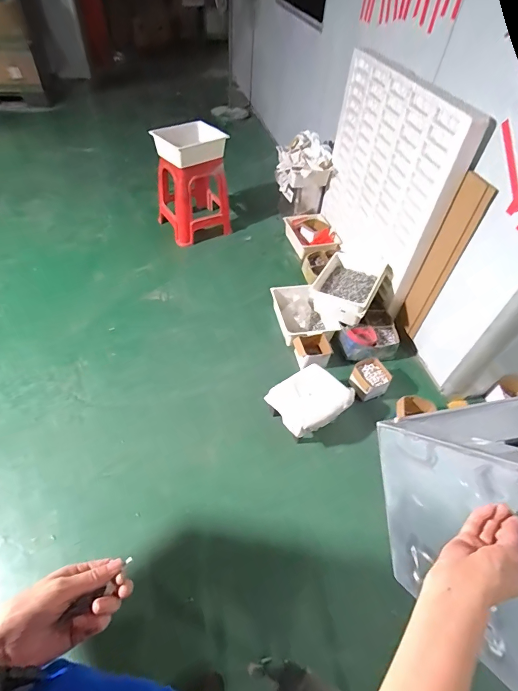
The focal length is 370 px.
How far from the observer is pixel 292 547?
1309 millimetres

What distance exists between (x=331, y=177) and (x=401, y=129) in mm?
709

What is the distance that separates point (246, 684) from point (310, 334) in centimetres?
129.4

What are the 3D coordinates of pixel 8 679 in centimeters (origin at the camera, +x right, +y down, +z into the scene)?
(-19.5, 25.9, 28.5)

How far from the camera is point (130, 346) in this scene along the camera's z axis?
1798 millimetres

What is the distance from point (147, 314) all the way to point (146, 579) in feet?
3.948

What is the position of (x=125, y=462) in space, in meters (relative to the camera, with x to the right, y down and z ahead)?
(-0.518, 0.453, 1.426)

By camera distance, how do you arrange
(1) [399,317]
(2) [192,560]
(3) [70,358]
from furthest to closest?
(1) [399,317] → (3) [70,358] → (2) [192,560]

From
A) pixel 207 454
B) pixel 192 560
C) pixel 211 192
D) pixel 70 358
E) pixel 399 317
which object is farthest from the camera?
pixel 211 192

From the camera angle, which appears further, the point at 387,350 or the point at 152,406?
the point at 387,350

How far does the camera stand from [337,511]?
4.328 ft

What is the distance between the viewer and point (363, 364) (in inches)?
66.74

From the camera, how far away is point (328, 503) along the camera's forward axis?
1.335 meters

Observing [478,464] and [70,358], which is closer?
[478,464]

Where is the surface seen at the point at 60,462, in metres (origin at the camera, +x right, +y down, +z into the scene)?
(-0.752, 0.443, 1.389)

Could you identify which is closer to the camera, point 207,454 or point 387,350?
point 207,454

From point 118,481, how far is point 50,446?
30.4cm

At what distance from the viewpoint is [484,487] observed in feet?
1.585

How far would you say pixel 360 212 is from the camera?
212.0 cm

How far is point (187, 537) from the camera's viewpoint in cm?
131.7

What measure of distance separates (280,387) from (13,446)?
3.424ft

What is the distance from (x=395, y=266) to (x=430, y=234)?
287 millimetres

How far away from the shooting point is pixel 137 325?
1887 millimetres
